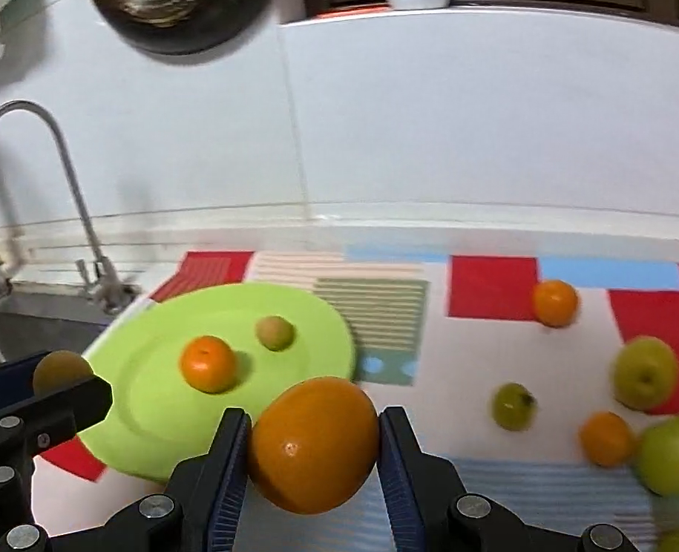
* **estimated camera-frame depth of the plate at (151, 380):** 0.339 metres
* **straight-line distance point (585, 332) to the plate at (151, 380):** 0.360 metres
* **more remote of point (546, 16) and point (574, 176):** Point (574, 176)
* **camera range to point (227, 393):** 0.322 metres
